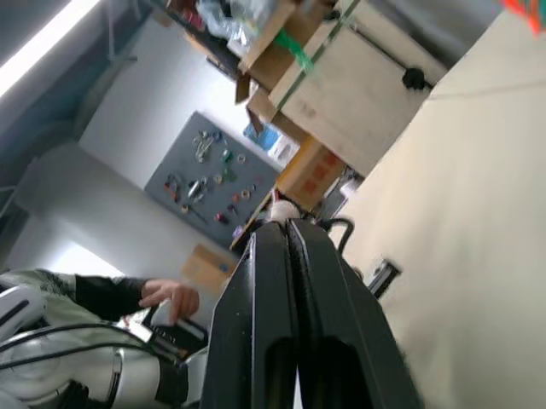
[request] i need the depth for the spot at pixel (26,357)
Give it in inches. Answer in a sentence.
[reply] The spot at pixel (26,357) lies at roughly 11.4 inches from the camera.
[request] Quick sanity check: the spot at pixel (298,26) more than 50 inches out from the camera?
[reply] No.
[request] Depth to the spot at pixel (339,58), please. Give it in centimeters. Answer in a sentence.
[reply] The distance from the camera to the spot at pixel (339,58) is 89.1 centimeters.
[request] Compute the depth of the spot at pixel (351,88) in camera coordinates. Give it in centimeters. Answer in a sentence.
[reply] The z-distance from the camera to the spot at pixel (351,88) is 90.9 centimeters.
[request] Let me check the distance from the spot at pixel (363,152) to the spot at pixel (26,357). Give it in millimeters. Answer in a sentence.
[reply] distance from the spot at pixel (363,152) to the spot at pixel (26,357) is roughly 872 millimeters
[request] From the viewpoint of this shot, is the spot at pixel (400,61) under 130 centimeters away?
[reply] Yes.
